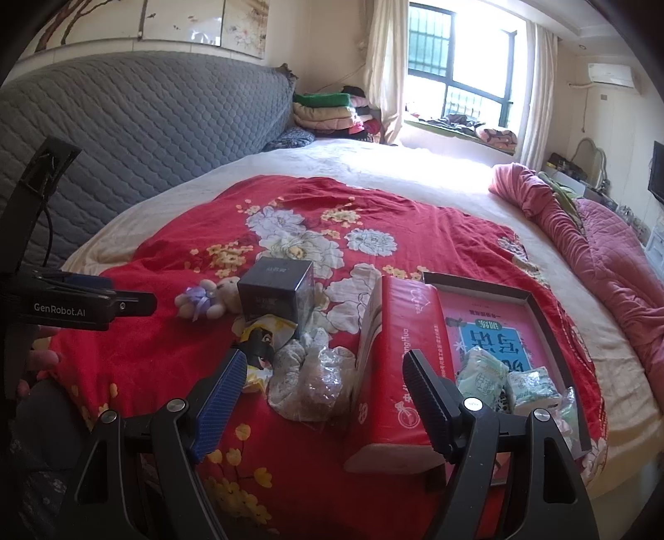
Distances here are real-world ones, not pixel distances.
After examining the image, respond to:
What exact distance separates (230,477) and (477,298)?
1.374 feet

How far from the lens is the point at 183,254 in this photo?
0.415 m

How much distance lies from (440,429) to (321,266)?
36.2cm

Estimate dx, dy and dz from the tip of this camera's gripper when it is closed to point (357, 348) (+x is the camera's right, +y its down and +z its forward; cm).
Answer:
(3.4, 3.8, 16.2)

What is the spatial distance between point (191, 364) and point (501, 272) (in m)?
0.550

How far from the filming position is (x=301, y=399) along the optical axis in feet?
0.669

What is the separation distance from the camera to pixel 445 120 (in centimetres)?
254.3

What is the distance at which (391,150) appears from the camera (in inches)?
56.39

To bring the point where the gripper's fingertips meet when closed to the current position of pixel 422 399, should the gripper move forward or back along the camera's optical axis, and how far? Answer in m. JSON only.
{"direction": "back", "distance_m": 0.040}

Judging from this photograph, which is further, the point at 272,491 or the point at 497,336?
the point at 497,336

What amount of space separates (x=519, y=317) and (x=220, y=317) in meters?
0.468

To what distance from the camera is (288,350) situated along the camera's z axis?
0.273m

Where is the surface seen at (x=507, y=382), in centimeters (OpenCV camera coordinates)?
(21.1, 11.5, 23.0)

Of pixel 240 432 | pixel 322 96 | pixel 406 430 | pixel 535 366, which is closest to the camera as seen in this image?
pixel 406 430

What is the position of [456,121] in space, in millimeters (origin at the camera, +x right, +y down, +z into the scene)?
(1690, -2133, 2543)

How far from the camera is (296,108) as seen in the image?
1.628 meters

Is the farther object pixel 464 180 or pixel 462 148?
pixel 462 148

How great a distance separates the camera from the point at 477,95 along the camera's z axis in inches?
92.45

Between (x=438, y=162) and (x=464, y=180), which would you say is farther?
(x=438, y=162)

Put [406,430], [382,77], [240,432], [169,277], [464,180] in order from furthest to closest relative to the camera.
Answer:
[382,77] > [464,180] > [169,277] > [240,432] > [406,430]

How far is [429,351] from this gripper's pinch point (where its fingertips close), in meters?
0.106

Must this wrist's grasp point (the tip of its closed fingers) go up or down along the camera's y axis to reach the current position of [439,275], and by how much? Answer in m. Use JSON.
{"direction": "up", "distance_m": 0.050}

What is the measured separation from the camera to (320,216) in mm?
579

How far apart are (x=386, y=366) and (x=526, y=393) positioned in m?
0.166

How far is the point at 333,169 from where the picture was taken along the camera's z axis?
0.941 m

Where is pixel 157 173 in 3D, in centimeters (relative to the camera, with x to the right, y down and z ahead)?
(-56.8, -37.0, 66.2)

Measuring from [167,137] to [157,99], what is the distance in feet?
0.527
